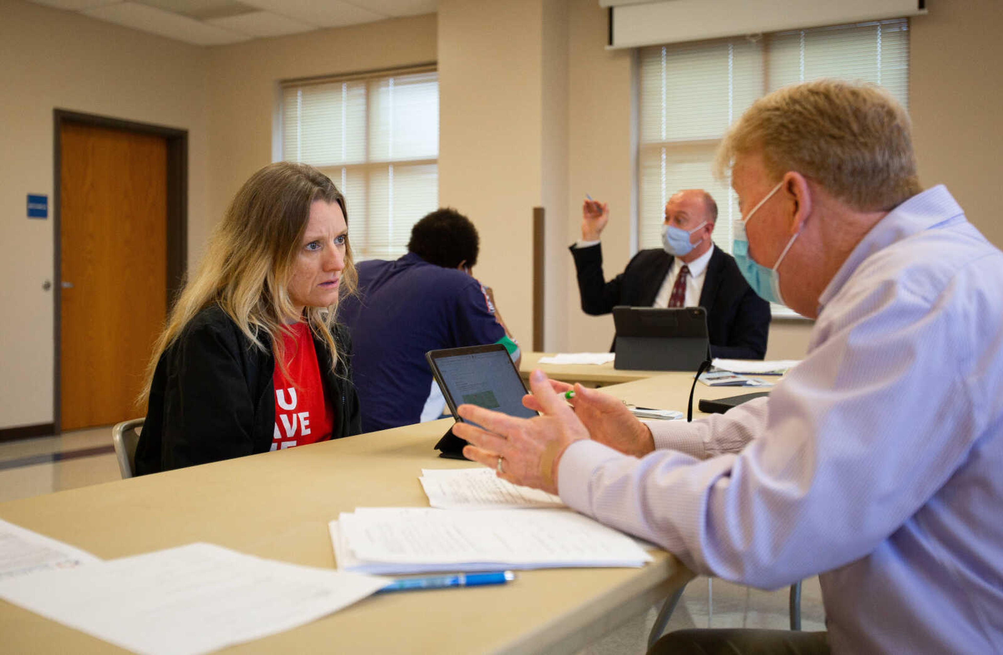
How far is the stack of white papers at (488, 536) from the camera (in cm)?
94.2
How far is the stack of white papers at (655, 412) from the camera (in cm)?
193.1
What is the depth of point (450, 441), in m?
1.525
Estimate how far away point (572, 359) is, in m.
3.553
